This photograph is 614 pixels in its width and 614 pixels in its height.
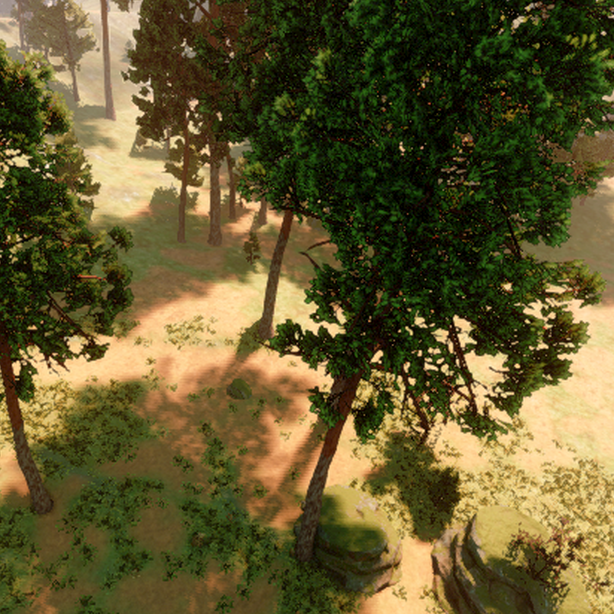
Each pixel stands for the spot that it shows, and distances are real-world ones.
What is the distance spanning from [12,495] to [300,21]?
26.2m

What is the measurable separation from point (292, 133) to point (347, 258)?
4.74 metres

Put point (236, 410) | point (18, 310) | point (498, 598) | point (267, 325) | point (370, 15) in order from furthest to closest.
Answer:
point (267, 325)
point (236, 410)
point (498, 598)
point (18, 310)
point (370, 15)

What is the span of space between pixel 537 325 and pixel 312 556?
18.3 metres

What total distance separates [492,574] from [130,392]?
23349 mm

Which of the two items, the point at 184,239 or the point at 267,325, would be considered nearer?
the point at 267,325

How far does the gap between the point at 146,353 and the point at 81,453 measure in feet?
30.9

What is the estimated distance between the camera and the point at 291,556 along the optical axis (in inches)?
987

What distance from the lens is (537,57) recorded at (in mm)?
10299

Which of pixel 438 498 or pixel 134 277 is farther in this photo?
pixel 134 277

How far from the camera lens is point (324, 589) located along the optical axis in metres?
23.9

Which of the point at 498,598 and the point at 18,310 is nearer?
the point at 18,310

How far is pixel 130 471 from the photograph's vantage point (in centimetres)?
2655

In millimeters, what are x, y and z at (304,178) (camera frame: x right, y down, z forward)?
(-120, -3578, 13380)

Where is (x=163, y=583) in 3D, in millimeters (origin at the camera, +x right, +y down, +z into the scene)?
(-7028, 13390, 22369)

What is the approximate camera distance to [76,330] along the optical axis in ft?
54.9

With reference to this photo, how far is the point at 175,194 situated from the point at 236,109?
120 ft

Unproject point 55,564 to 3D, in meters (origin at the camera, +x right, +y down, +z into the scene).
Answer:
(-12.10, 12.34, 21.82)

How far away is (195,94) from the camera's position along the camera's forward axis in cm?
3819

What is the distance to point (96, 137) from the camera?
6316 cm

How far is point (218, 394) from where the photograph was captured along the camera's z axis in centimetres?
3298

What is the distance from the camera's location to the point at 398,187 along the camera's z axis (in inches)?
430

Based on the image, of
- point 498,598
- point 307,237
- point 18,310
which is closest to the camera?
point 18,310
